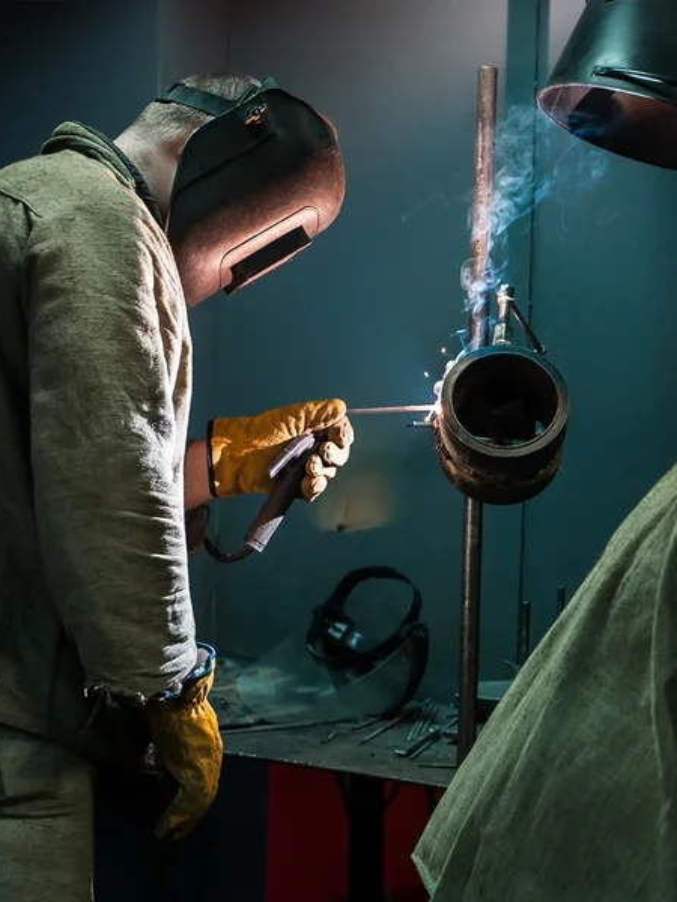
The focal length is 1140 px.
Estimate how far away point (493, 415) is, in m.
1.79
